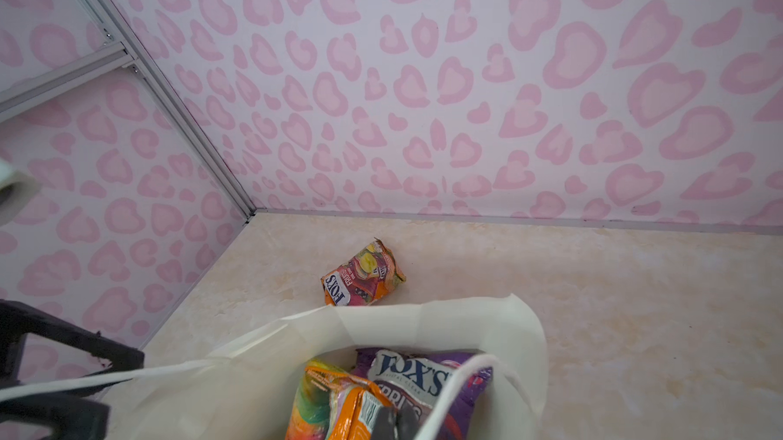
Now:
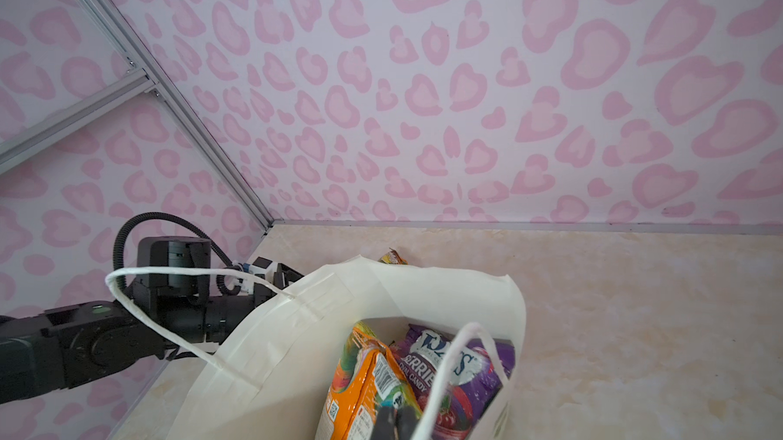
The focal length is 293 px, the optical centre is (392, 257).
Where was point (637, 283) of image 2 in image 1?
[607, 274]
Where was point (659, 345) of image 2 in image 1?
[625, 331]
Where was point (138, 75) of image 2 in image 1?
[115, 48]
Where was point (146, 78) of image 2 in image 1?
[124, 52]
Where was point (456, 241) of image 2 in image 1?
[439, 232]
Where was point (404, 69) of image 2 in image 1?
[394, 59]
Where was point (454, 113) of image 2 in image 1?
[441, 106]
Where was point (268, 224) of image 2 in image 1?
[250, 212]
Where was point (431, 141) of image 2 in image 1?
[418, 134]
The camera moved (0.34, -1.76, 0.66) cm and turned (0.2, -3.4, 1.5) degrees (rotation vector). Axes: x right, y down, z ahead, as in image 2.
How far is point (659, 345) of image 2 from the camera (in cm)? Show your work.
Same point in image 1: (625, 331)
Lens distortion: small
With the camera's turn undone = (625, 331) rotated by (-0.2, 3.4, -1.5) degrees = (657, 329)
Shift in y = 329 - 345 = -16 px
Pixels from centre = 329 - 257 = 72 px
Depth = (focal length * move down - pixels from centre * move ahead) / shift = (293 * (-1.76) - 72 * 0.66) / (-16) = (-515.68 - 47.52) / (-16) = -563.2 / (-16) = 35.2 cm
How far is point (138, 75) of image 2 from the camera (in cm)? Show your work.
Same point in image 1: (115, 48)
Lens distortion: small, but non-square pixels can throw off triangulation
Depth by eye ≈ 58.9 cm
